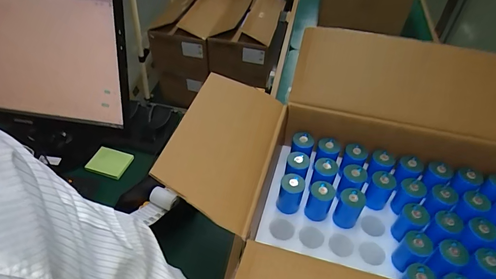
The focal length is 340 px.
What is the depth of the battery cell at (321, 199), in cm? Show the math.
Endpoints: (326, 182), (311, 220)
Actual size: about 6.6 cm
Apparent size = sqrt((326 - 311)^2 + (220 - 182)^2) = 41 px
Distance from the camera = focal length * actual size / apparent size = 340 * 6.6 / 41 = 54.7 cm
